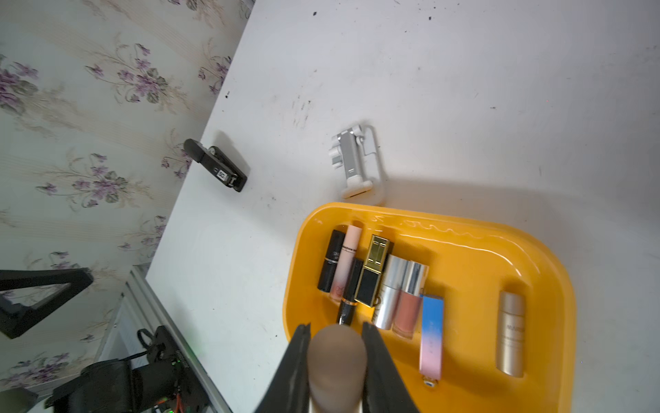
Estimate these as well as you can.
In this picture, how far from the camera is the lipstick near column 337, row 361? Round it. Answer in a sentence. From the viewpoint of this photo, the lipstick near column 337, row 361 is 7 cm away.
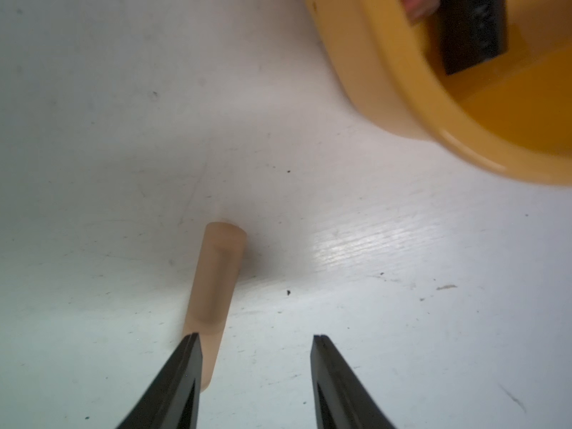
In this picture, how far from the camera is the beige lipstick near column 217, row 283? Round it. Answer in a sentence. From the viewpoint of this photo, the beige lipstick near column 217, row 283 is 12 cm away.
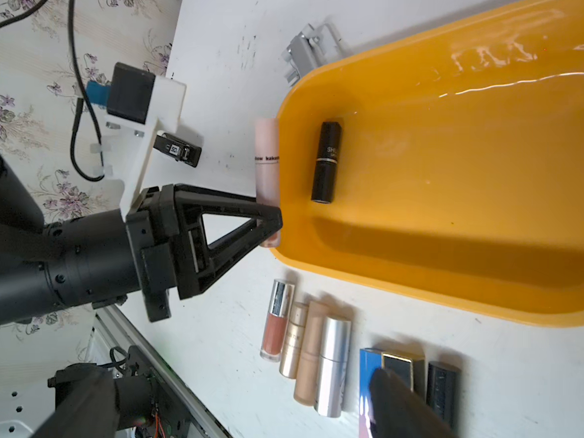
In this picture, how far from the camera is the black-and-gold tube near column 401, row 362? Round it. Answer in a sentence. From the viewpoint of this photo, the black-and-gold tube near column 401, row 362 is 26 cm away.
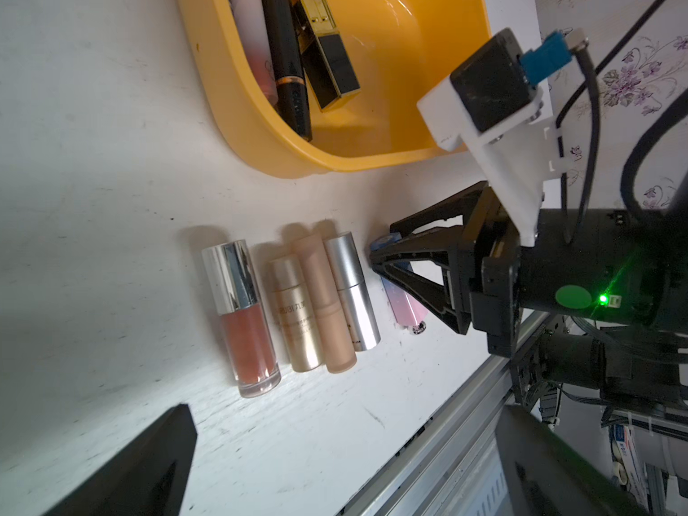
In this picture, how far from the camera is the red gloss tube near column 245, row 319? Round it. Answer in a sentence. From the viewpoint of this photo, the red gloss tube near column 245, row 319 is 16 cm away.
